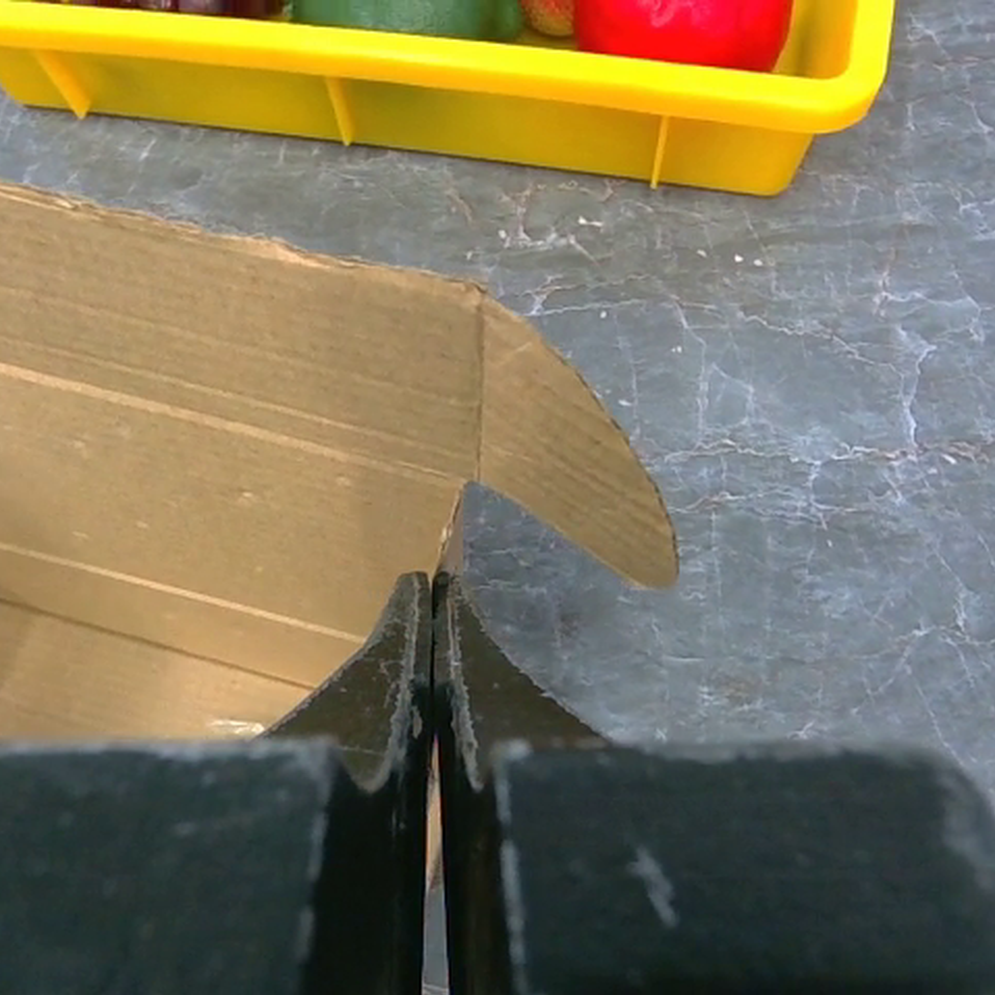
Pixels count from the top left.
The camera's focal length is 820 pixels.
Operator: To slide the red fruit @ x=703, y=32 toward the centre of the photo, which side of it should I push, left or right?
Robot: Right.
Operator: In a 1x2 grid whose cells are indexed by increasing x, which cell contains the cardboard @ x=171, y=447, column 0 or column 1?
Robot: Column 0.
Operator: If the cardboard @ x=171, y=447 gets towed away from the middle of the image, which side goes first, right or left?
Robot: Left.
